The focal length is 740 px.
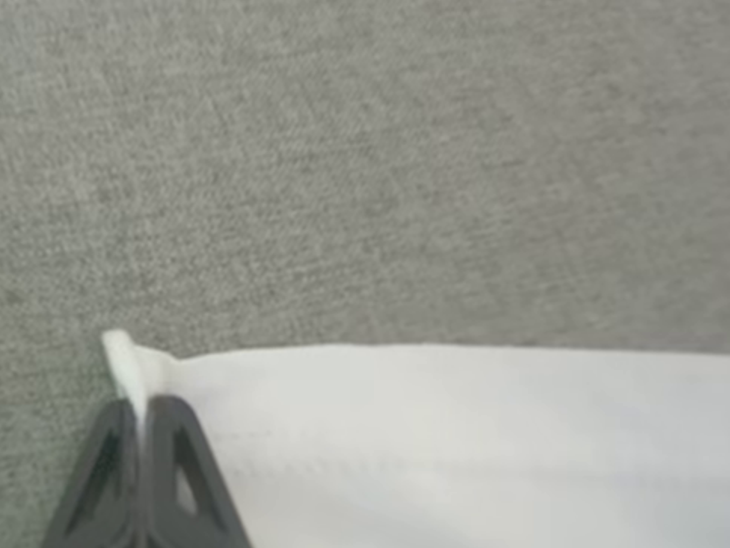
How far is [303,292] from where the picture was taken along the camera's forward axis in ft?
0.371

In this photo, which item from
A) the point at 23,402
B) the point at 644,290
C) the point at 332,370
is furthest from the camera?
the point at 644,290

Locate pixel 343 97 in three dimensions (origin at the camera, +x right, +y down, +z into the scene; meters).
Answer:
(-0.004, -0.029, 0.130)

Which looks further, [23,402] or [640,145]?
[640,145]

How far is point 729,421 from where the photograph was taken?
0.129 metres

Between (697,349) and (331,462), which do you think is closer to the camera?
(331,462)

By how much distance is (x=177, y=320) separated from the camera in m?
0.103

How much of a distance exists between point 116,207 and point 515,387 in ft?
0.216

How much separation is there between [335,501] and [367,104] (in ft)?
0.213

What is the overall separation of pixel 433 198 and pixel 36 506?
0.078m

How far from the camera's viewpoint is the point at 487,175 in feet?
0.435

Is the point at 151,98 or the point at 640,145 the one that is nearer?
the point at 151,98

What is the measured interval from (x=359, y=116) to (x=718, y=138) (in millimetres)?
63

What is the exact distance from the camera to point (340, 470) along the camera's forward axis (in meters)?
0.106

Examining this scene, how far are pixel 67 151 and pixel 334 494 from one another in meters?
0.065

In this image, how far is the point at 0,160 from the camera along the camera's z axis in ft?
0.338

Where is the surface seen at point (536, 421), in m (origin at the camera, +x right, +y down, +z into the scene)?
(0.025, 0.023, 0.120)

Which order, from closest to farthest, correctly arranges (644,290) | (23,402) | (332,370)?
1. (23,402)
2. (332,370)
3. (644,290)

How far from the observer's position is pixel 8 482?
8.3 centimetres

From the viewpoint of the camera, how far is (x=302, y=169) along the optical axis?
0.121 m

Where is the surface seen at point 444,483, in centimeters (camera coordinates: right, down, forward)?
(1.1, 3.0, 11.0)

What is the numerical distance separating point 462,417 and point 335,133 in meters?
0.049

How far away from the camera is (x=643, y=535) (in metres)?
0.118
